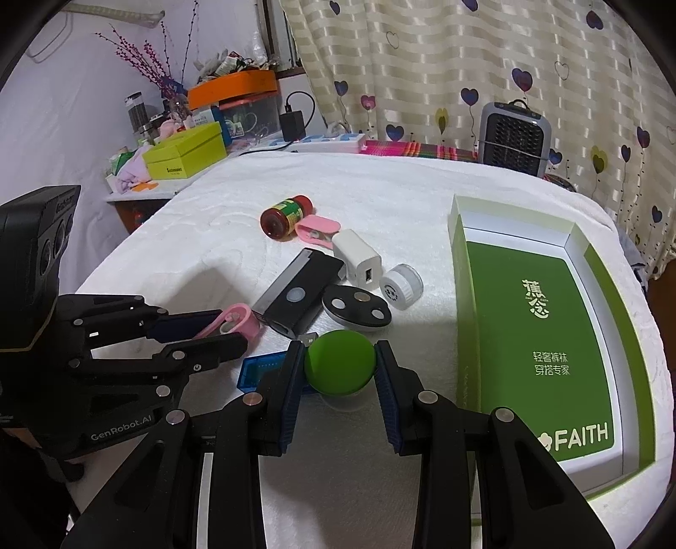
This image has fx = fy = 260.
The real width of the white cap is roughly three centimetres.
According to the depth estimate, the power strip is forty-six centimetres from the camera.
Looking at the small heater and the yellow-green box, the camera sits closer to the small heater.
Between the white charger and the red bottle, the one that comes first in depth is the white charger.
